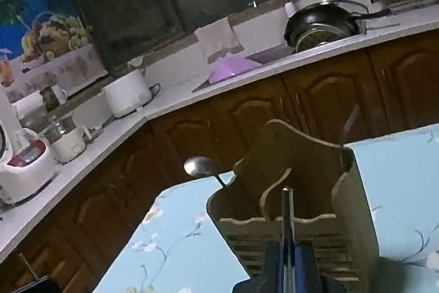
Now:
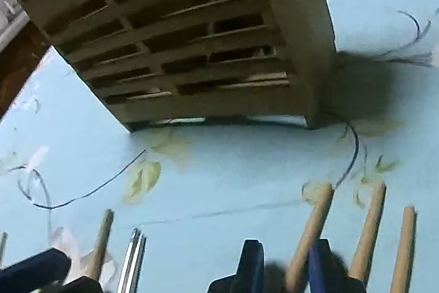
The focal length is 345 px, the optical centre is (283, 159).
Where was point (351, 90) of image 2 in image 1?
[386, 280]
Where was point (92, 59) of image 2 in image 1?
[253, 256]
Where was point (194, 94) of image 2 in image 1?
hidden
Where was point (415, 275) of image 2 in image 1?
out of view
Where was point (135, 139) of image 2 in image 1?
out of view
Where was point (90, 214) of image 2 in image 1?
out of view
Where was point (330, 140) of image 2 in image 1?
out of view
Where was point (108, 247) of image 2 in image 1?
out of view
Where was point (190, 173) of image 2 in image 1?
out of view
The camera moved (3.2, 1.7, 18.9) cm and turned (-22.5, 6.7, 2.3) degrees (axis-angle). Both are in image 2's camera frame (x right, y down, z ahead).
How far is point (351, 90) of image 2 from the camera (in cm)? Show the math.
Same point in image 1: (386, 280)
Lens distortion: too large to triangulate
Depth ≈ 16.3 cm
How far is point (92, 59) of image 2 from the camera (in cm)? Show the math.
Same point in image 1: (253, 256)
Lens distortion: too large to triangulate
Depth ≈ 15.9 cm
